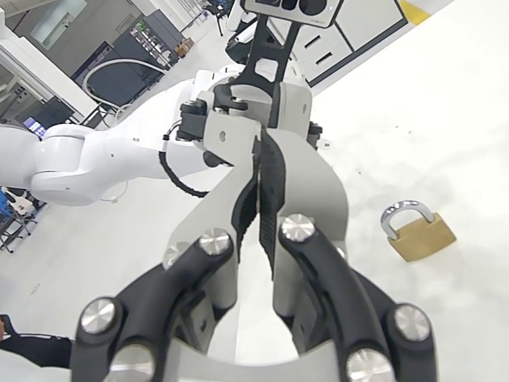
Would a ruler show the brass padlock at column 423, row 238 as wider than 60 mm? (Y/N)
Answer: N
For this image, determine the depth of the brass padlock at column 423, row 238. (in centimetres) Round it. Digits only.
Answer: 25
